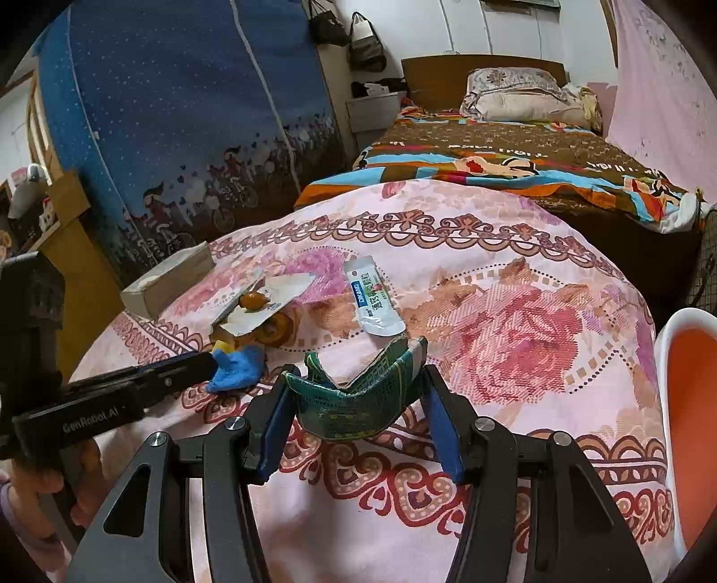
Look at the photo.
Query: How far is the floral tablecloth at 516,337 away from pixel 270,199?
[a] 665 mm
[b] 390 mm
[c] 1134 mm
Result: [c] 1134 mm
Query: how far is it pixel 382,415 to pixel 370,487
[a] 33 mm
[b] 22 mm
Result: [a] 33 mm
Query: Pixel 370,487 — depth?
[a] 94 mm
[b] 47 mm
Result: [a] 94 mm
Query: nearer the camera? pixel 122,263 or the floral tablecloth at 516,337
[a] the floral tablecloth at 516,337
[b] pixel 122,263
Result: [a] the floral tablecloth at 516,337
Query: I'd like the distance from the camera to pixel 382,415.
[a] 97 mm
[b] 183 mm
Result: [a] 97 mm
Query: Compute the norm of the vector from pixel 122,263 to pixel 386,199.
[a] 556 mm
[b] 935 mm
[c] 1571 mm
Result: [b] 935 mm
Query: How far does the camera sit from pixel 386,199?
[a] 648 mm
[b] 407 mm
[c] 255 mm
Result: [c] 255 mm
